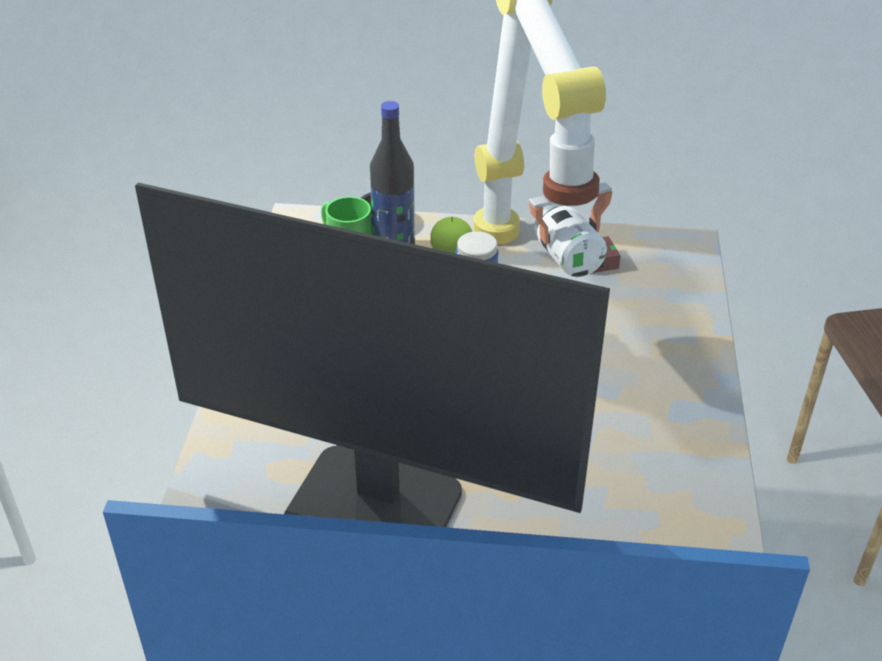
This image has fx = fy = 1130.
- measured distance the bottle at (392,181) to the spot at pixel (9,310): 1.83 metres
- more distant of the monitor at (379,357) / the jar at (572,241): the jar
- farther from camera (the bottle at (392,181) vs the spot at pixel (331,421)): the bottle at (392,181)
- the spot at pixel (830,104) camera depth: 4.23 metres
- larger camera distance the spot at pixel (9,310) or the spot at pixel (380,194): the spot at pixel (9,310)
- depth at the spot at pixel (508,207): 2.05 metres
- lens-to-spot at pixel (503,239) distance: 2.06 metres
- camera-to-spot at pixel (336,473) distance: 1.63 metres
